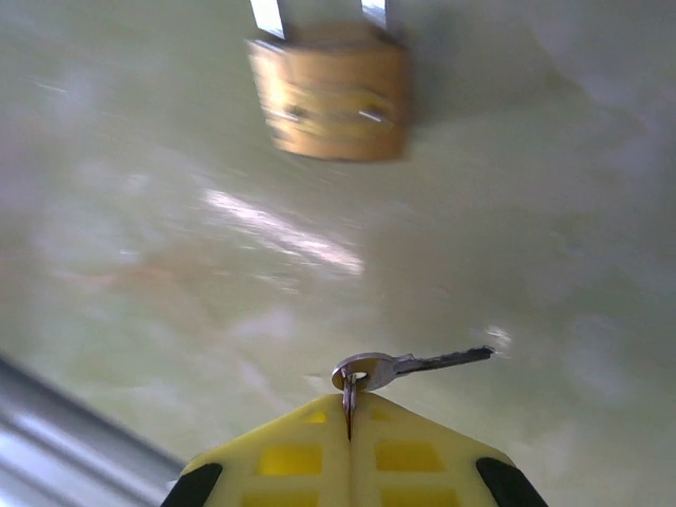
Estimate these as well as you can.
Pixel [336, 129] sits 86mm from the camera.
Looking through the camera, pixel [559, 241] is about 96mm away.
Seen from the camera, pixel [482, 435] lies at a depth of 117mm.
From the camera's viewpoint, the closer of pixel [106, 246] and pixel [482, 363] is pixel [482, 363].
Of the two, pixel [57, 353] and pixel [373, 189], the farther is pixel [57, 353].
